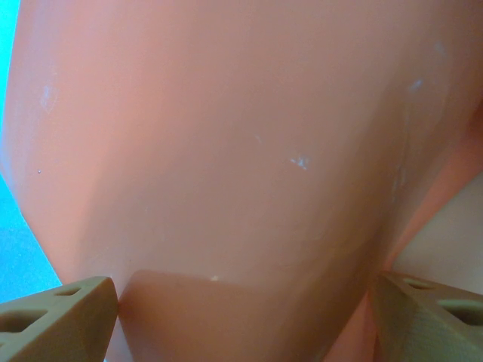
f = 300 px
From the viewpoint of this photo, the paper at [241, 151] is 3.6 inches away.
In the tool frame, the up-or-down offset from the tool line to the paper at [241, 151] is 1.6 inches up.
